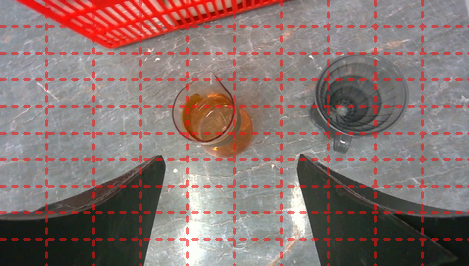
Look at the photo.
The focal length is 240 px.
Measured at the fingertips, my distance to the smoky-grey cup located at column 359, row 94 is 10.5 inches.
